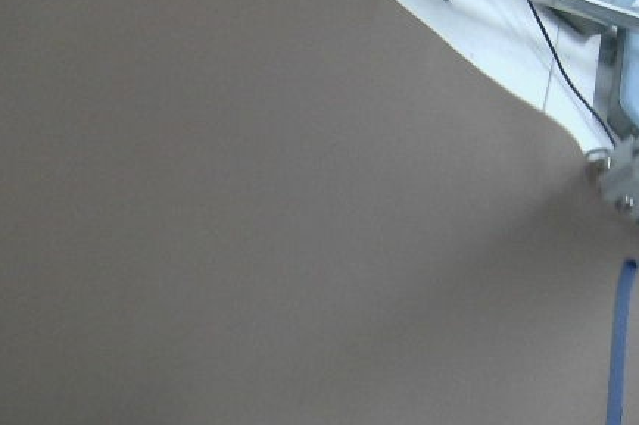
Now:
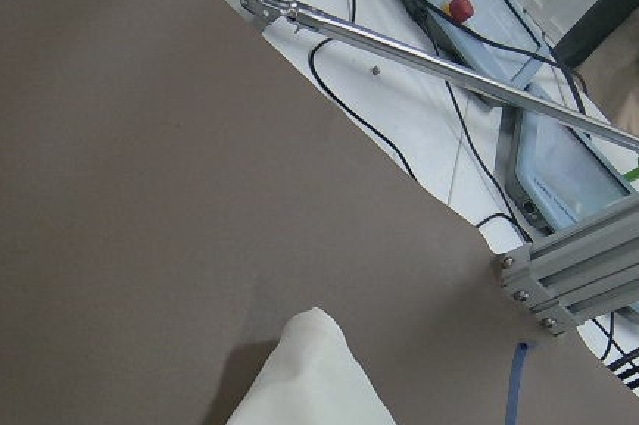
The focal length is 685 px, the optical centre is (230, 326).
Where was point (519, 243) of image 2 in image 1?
hidden
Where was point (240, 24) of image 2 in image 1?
out of view
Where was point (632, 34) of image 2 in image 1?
out of view
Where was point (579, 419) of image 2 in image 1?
out of view
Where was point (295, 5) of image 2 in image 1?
out of view
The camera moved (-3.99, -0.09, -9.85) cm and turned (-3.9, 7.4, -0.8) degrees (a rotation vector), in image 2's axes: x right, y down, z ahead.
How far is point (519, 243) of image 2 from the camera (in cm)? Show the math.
In image 1: hidden, so can't triangulate
Estimated depth: about 75.0 cm
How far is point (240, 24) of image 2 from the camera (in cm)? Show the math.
In image 1: out of view, so can't triangulate
Estimated depth: about 41.6 cm
